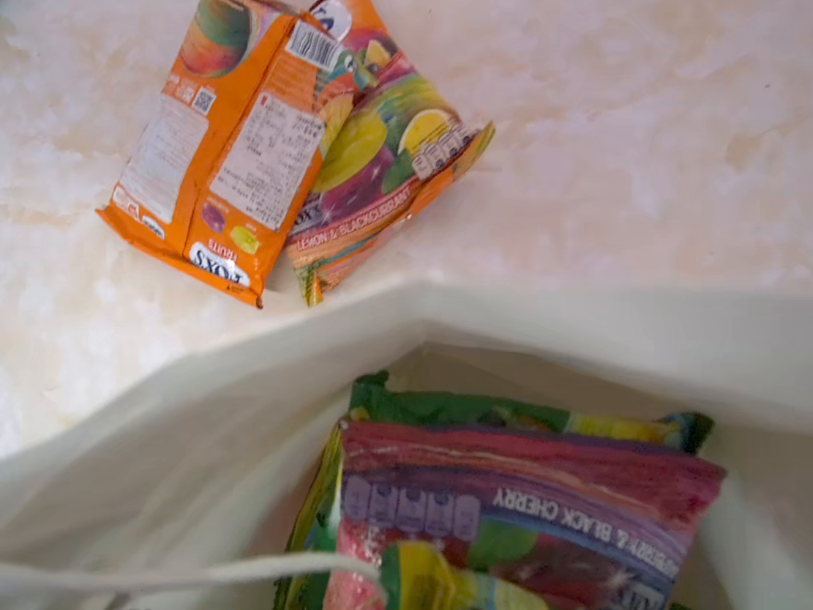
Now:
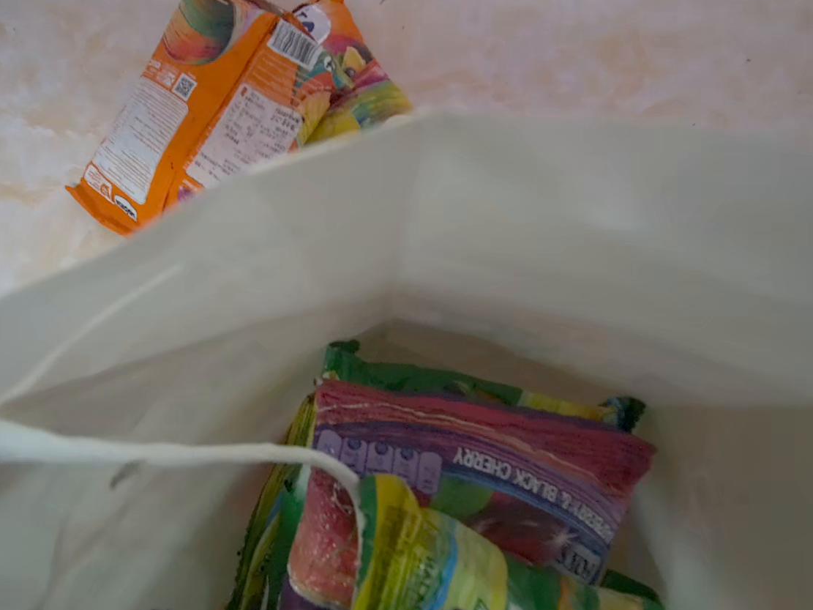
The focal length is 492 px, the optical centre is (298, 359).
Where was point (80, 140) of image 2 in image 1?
[107, 161]
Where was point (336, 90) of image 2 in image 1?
[359, 90]
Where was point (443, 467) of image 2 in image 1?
[481, 511]
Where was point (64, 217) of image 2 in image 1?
[96, 240]
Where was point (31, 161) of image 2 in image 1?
[62, 186]
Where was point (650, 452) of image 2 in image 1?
[719, 476]
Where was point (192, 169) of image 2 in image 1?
[215, 185]
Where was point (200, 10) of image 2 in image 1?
[216, 19]
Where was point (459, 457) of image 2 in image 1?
[500, 498]
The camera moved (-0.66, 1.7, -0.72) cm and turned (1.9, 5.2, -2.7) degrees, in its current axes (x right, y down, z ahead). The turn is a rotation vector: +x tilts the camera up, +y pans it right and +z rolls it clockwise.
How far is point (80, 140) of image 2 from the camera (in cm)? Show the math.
Same point in image 1: (107, 161)
Lens distortion: small, but non-square pixels can throw off triangulation
Estimated depth ≈ 33.5 cm
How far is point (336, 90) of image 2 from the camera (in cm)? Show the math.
Same point in image 1: (359, 90)
Lens distortion: small, but non-square pixels can throw off triangulation
Estimated depth ≈ 27.1 cm
